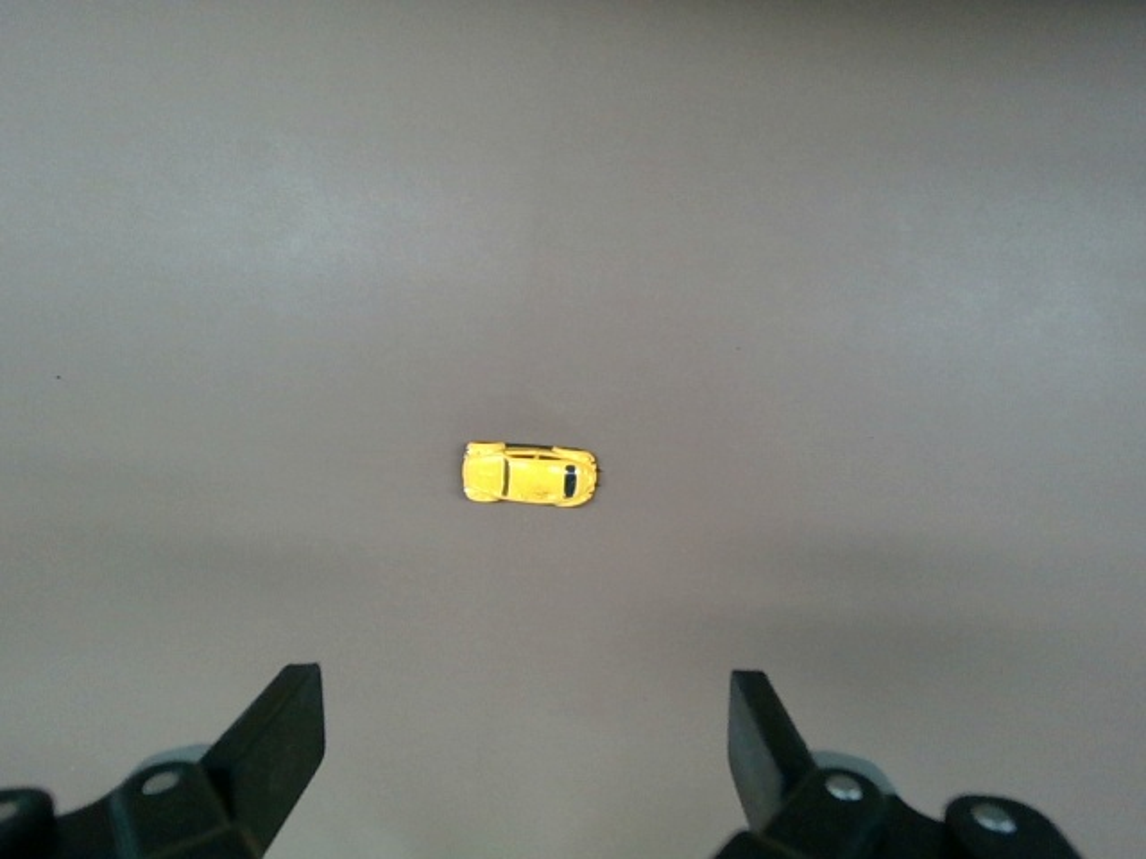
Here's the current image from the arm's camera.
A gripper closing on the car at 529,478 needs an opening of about 0.043 meters.
